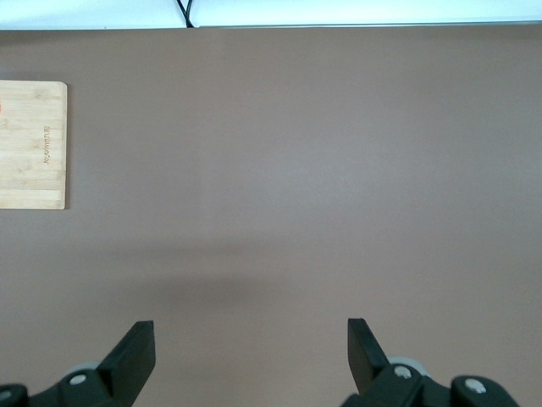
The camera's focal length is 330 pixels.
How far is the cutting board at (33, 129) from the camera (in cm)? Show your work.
Real span ≈ 23.7 cm
Edge pixels: (33, 81), (33, 208)
Apparent span = 208 - 81 = 127 px
Distance = focal length · real span / apparent span = 330 · 23.7 / 127 = 61.6 cm
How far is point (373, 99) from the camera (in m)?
0.621
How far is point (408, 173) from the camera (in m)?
0.622
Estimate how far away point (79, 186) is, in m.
0.622
